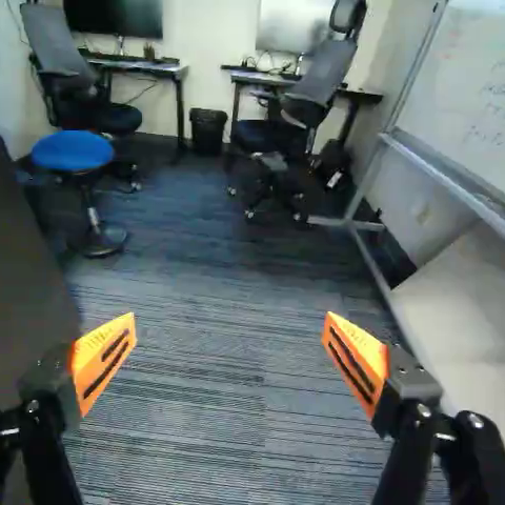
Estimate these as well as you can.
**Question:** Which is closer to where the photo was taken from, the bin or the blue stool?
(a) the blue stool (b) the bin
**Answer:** a

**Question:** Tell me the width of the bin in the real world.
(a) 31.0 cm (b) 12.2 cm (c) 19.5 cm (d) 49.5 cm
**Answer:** a

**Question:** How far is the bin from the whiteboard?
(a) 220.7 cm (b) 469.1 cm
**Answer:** a

